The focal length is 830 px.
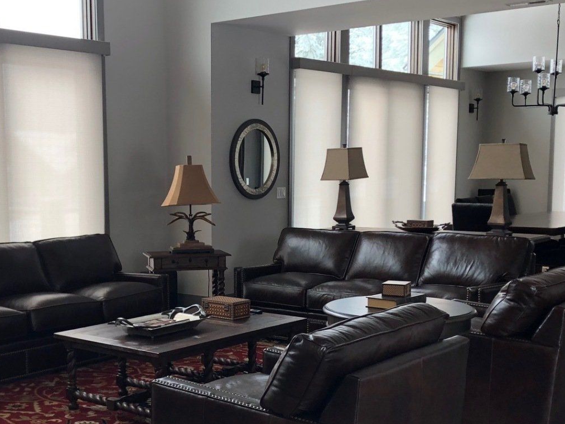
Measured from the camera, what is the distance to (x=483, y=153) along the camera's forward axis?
6.34 m

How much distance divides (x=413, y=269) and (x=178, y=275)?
89.3 inches

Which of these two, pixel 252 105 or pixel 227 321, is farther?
pixel 252 105

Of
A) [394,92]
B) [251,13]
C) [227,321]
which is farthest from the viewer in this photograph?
[394,92]

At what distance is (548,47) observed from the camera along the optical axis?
36.0 feet

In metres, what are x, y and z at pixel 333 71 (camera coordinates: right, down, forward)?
(0.52, -1.44, 8.82)

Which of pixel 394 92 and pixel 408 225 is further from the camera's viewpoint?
pixel 394 92

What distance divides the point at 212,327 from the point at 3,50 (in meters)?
3.00

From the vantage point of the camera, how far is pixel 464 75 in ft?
38.6

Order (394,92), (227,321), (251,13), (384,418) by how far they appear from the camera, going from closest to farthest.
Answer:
(384,418), (227,321), (251,13), (394,92)

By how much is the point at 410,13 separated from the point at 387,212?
3.59m

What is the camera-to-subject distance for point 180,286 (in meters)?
7.56

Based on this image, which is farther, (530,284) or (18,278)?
(18,278)

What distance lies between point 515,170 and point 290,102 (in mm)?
2652

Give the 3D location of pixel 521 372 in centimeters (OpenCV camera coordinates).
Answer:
(111, 75, 392)

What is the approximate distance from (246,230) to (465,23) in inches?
216

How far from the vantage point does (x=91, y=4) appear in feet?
22.8

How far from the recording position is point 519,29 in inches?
441

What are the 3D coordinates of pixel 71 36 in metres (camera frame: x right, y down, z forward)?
(-1.73, -1.43, 6.78)

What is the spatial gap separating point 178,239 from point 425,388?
16.1ft

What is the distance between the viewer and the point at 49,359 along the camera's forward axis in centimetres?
517

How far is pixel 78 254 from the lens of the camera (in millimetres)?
6106

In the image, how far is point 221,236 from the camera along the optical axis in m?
7.34
